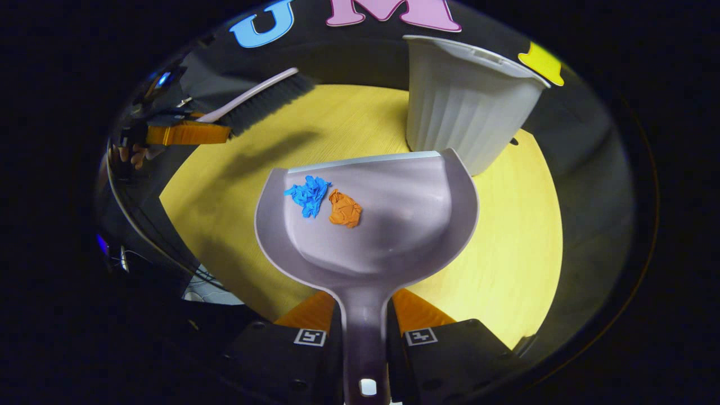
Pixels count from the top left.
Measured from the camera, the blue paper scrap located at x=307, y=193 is 18.8 centimetres away.
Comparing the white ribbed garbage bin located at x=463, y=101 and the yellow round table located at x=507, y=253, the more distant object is the yellow round table.
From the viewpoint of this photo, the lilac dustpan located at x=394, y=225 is 16.8 centimetres away.
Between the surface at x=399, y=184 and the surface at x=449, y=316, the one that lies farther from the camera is the surface at x=399, y=184.
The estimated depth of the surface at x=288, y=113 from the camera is 45.1 centimetres.
